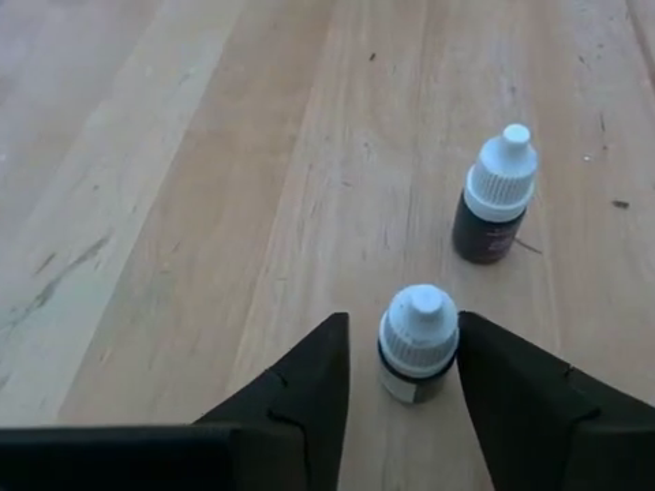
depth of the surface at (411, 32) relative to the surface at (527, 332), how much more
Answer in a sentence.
The surface at (411, 32) sits 83 millimeters further back.
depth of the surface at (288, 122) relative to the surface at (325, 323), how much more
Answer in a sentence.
The surface at (288, 122) sits 87 millimeters further back.
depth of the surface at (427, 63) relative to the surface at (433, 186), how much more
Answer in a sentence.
The surface at (427, 63) sits 37 millimeters further back.
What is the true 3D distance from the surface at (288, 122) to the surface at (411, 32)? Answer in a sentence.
I'd say 80 millimeters.
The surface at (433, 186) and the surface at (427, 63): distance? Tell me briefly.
Straight line: 71 millimeters.
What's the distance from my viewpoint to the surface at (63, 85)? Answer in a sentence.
It's about 217 millimeters away.
